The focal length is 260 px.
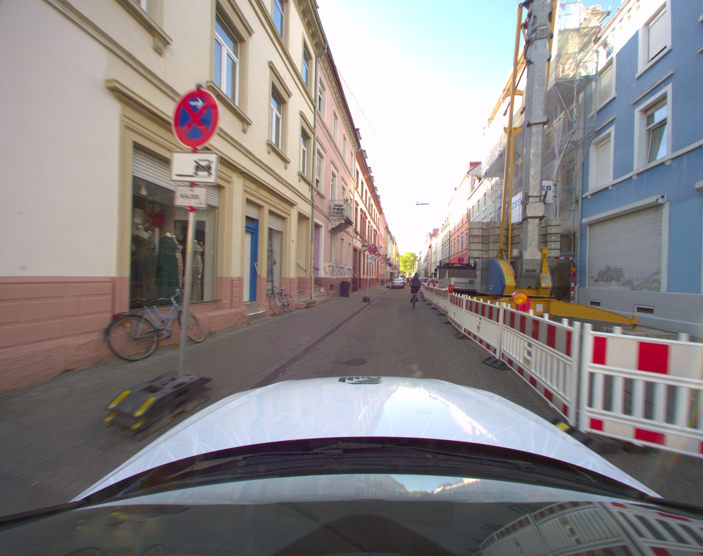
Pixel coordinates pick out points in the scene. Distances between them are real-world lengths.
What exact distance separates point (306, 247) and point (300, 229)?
90cm

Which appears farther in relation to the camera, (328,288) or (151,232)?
(328,288)

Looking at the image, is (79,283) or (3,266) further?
(79,283)

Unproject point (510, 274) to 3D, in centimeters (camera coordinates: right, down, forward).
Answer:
(523, -6, 895)

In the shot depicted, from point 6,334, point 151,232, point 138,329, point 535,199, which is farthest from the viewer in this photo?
point 535,199

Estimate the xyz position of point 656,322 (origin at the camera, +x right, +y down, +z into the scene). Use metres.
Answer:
(9.02, 1.36, 7.90)

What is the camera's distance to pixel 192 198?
2748 millimetres

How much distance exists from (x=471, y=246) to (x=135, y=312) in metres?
10.6

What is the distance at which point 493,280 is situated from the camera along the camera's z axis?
9.53 m

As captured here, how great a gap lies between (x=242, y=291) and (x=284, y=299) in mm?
2162

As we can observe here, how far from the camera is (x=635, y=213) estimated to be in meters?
8.81

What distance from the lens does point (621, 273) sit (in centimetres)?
932

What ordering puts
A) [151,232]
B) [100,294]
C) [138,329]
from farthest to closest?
[151,232] → [138,329] → [100,294]

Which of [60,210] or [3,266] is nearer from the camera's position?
[3,266]

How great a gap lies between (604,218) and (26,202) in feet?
50.1

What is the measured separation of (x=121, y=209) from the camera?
4.08 meters

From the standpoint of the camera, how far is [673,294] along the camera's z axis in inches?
294

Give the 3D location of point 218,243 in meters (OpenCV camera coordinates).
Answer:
(-3.31, -0.78, 6.29)

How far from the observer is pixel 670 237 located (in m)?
7.68

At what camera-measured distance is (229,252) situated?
21.6ft

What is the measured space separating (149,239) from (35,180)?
2017 mm

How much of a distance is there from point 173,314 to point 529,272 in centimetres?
976

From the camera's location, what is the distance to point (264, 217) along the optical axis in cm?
829
